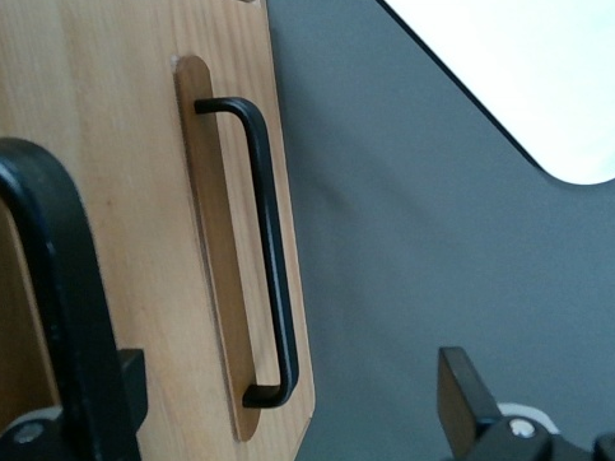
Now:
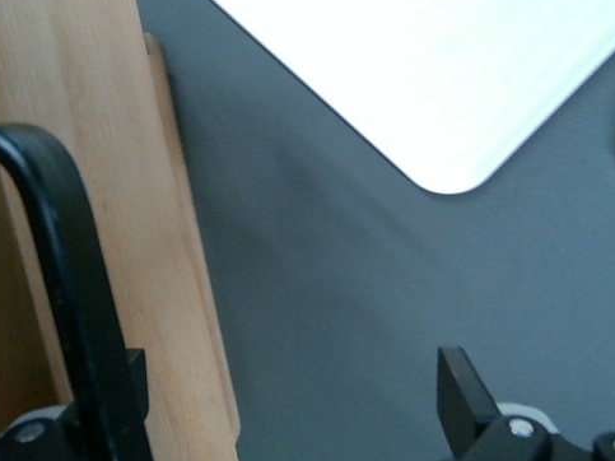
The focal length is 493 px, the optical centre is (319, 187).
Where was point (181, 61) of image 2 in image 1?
[287, 15]
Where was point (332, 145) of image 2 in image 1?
[450, 120]
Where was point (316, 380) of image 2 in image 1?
[400, 362]
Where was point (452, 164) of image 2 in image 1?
[584, 152]
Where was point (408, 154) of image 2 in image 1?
[535, 137]
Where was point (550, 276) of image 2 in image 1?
out of view
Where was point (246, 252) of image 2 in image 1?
[339, 226]
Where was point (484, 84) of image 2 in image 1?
out of view
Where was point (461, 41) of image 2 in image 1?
out of view
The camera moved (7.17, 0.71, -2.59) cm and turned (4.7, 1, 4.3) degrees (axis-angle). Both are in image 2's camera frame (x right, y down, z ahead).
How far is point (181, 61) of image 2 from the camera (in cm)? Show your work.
In image 1: (287, 15)
Lens distortion: small
With the camera's turn undone = (287, 15) rotated by (-4.7, -1, -4.3) degrees = (268, 62)
Shift in x = 268 - 181 = 87 px
Pixels from centre = 268 - 319 = -51 px
Depth = (focal length * move right - pixels from centre * move ahead) / shift = (493 * 7.17 - (-51) * (-2.59)) / 87 = (3534.81 - 132.09) / 87 = 3402.72 / 87 = 39.1 cm
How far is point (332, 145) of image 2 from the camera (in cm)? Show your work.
In image 1: (450, 120)
Lens distortion: small
With the camera's turn undone = (450, 120) rotated by (-4.7, -1, -4.3) degrees = (436, 152)
Shift in x = 436 - 332 = 104 px
Pixels from centre = 436 - 319 = 117 px
Depth = (focal length * move right - pixels from centre * move ahead) / shift = (493 * 7.17 - 117 * (-2.59)) / 104 = (3534.81 - (-303.03)) / 104 = 3837.84 / 104 = 36.9 cm
